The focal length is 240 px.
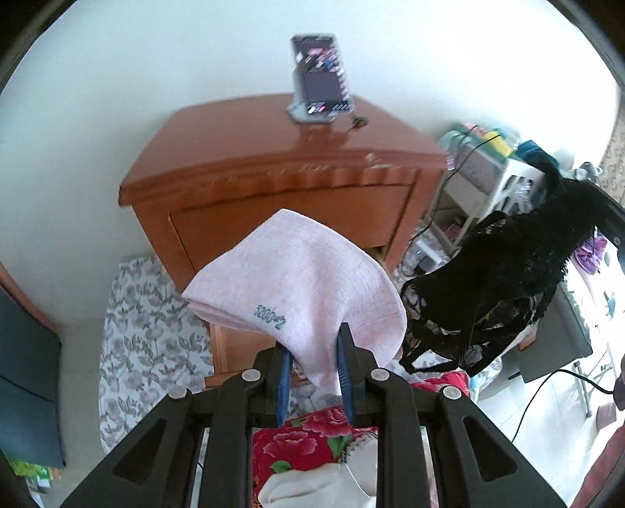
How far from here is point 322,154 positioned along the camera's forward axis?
0.260m

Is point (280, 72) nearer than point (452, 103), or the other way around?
point (280, 72)

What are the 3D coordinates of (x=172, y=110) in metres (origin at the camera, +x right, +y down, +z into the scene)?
(-0.350, -0.396, 0.431)

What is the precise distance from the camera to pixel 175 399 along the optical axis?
0.202 ft

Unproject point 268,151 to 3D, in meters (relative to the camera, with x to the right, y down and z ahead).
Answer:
(-0.048, -0.131, 0.244)

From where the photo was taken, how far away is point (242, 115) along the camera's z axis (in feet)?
1.089

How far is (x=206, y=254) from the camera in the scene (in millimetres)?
348

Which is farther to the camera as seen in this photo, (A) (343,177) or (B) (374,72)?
(B) (374,72)

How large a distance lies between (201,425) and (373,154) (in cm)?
30.6

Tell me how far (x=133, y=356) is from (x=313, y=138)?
0.690 metres

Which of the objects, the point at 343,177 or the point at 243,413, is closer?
the point at 243,413

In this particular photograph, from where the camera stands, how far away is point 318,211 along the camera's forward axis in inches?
13.75

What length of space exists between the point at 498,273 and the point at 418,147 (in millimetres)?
231

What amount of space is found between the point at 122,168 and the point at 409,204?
0.733 m

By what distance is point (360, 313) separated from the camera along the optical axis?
14.1cm

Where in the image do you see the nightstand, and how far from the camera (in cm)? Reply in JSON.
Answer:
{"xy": [273, 164], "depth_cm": 26.0}

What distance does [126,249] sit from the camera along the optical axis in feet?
2.221

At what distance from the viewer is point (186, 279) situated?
371 millimetres
